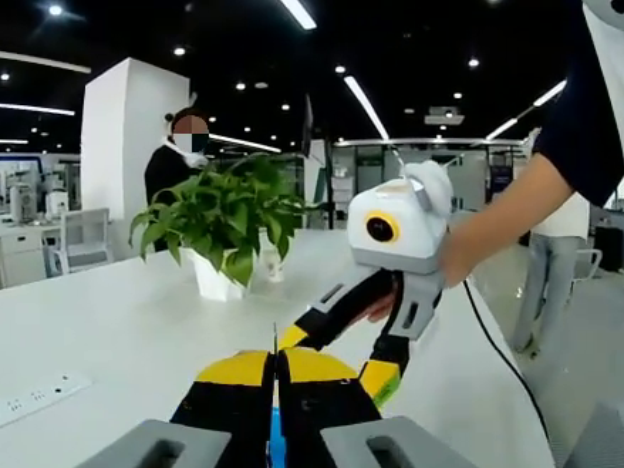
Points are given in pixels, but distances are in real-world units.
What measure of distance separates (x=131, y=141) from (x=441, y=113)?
519.9 cm

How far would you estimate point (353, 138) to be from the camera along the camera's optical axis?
5364mm

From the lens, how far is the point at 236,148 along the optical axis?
5.409m

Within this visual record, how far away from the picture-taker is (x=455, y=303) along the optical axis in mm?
628

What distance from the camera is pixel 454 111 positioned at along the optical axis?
5.028 meters

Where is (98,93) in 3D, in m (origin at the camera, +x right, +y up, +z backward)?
(-2.533, 1.692, -2.648)

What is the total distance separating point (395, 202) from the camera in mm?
211

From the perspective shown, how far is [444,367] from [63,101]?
536.3cm

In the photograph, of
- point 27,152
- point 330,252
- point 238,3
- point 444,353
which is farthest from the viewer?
point 27,152

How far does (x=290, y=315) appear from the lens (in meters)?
0.610

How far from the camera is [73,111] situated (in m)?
3.520

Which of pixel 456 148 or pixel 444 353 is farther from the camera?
pixel 456 148

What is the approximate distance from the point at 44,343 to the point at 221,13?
313.4 cm

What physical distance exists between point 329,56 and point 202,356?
154.20 inches

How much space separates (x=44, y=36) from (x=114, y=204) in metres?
2.151

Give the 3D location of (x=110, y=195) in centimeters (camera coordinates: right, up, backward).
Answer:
(-217.4, 39.4, -270.4)

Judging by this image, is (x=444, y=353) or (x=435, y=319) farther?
(x=435, y=319)

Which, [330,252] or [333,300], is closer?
[333,300]

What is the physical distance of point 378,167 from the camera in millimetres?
5160

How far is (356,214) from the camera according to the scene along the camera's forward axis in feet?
0.761

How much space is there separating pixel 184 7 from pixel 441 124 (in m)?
4.858

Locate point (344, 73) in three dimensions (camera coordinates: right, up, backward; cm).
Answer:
(52.1, 225.0, -380.6)

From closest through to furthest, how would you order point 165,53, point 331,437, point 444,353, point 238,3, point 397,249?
point 331,437 → point 397,249 → point 444,353 → point 238,3 → point 165,53
